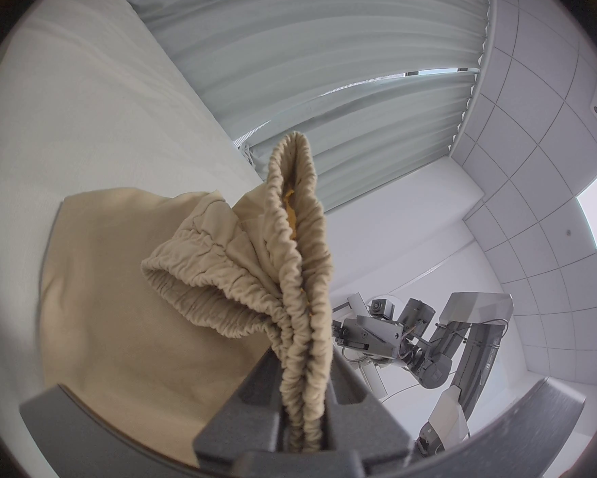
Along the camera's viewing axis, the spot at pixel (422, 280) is 2217 millimeters out.
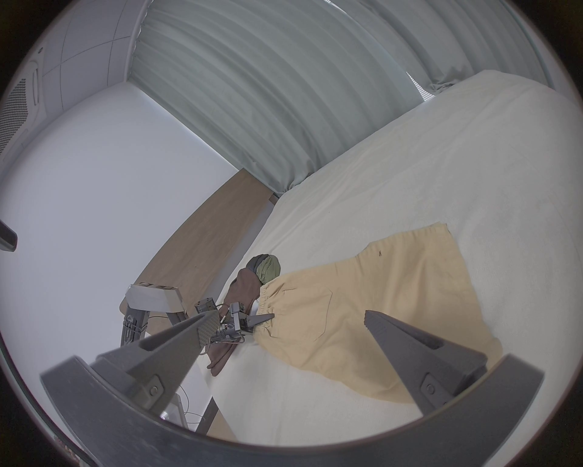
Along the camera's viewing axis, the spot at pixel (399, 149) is 492 millimeters out.
